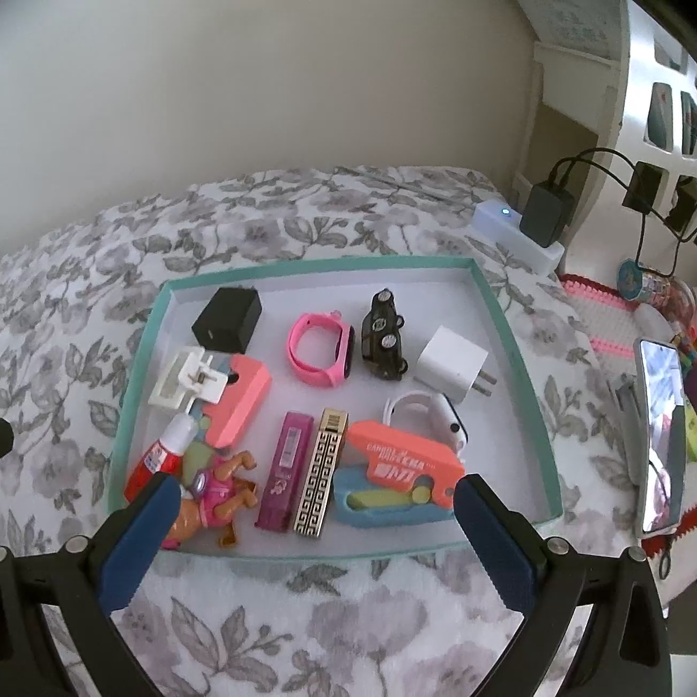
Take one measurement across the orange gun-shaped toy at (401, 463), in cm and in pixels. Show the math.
Actual span ≈ 3.2 cm
Edge pixels: (393, 489), (412, 433)
Span in pixels = √((412 − 393)² + (489 − 433)²) = 59 px
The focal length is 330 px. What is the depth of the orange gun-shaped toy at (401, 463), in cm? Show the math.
Depth = focal length × actual span ÷ span in pixels = 330 × 3.2 ÷ 59 = 17.9 cm
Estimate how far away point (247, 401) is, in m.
0.22
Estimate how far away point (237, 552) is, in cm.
18.3
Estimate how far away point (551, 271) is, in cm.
28.9
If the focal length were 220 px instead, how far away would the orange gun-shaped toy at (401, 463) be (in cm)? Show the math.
Depth = focal length × actual span ÷ span in pixels = 220 × 3.2 ÷ 59 = 11.9 cm
